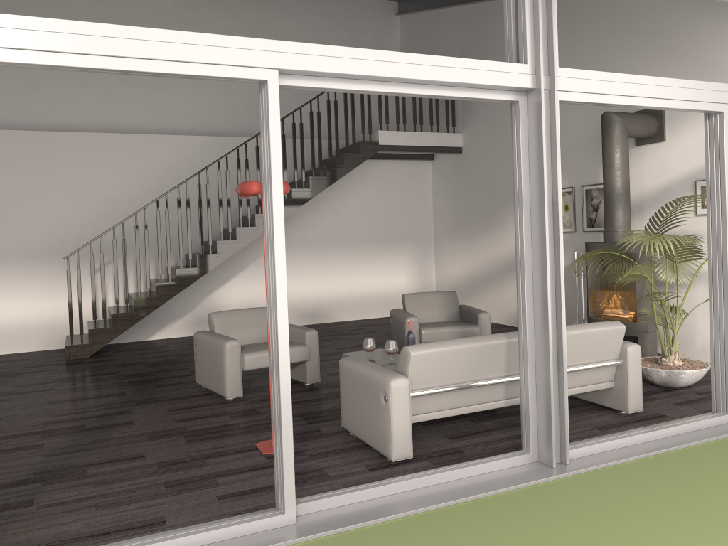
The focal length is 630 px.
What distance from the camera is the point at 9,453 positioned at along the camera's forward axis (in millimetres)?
4347

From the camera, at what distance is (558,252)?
12.1ft

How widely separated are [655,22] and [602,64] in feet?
2.61

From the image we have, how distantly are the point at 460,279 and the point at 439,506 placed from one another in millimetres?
7369

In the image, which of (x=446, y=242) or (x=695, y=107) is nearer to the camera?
(x=695, y=107)

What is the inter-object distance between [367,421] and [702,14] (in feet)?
17.2

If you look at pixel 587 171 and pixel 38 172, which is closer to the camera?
pixel 587 171

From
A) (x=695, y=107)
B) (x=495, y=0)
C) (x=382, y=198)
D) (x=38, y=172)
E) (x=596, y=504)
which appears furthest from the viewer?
(x=382, y=198)

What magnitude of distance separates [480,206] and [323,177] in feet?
8.24

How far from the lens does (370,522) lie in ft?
10.0

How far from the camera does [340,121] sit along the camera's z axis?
11.5m

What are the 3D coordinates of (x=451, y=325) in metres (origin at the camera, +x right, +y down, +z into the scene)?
(0.93, 0.82, 6.67)

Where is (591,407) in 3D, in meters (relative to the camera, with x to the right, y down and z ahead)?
(1.77, 1.24, 4.91)

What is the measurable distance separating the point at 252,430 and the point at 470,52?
23.9 feet

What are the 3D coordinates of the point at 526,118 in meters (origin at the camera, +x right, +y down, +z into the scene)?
(0.96, -0.77, 3.72)

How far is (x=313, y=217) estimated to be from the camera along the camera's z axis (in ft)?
33.6

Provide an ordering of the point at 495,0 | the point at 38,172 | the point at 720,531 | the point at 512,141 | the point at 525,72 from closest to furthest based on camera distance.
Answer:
the point at 720,531 < the point at 525,72 < the point at 512,141 < the point at 38,172 < the point at 495,0

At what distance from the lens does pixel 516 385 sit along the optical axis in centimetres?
432

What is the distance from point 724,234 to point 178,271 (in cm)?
640

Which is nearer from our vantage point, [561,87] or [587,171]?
[561,87]

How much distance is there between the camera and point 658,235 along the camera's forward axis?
493cm

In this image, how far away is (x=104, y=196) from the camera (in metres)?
8.94

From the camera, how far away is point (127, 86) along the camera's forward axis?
10.00 m
